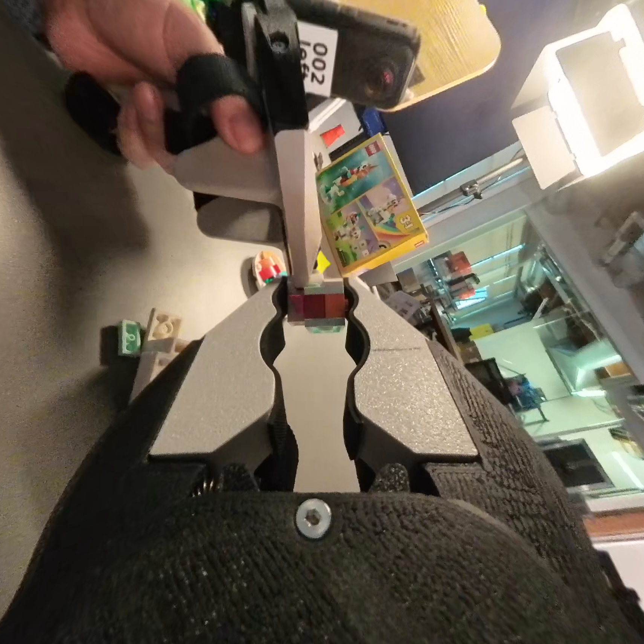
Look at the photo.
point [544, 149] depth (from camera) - 690 millimeters
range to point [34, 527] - 92 millimeters
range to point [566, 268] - 4431 millimeters
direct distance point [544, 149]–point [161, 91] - 853 millimeters
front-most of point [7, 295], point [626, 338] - point [7, 295]
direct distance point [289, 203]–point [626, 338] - 5468 millimeters
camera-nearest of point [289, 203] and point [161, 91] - point [289, 203]
